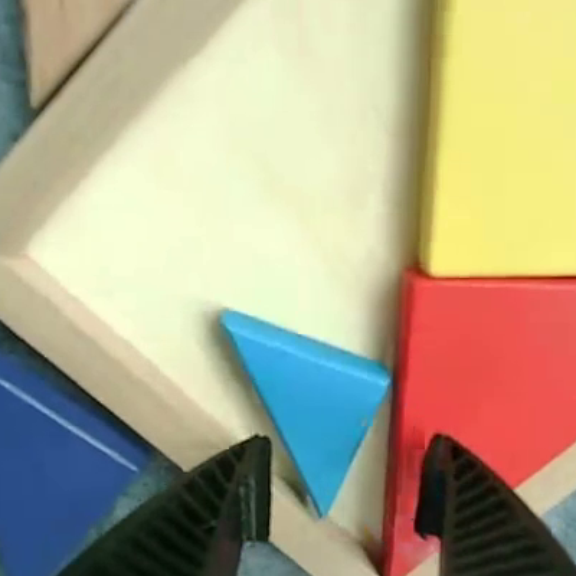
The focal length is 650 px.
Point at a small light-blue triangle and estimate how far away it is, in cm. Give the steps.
Location: (310, 399)
Edge pixels: (269, 416), (376, 361)
Span in pixels = √((376 - 269)² + (416 - 361)²) = 120 px
Physical span ≈ 2.3 cm
Distance from the camera = focal length × physical span / span in pixels = 650 × 2.3 / 120 = 12.5 cm
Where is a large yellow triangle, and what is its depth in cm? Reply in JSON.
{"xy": [556, 146], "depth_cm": 10.8}
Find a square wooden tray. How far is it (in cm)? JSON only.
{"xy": [54, 317], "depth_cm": 11.7}
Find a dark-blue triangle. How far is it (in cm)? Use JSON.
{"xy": [19, 448], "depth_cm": 12.6}
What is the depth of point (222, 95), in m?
0.11
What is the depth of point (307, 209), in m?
0.12
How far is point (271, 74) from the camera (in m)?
0.11
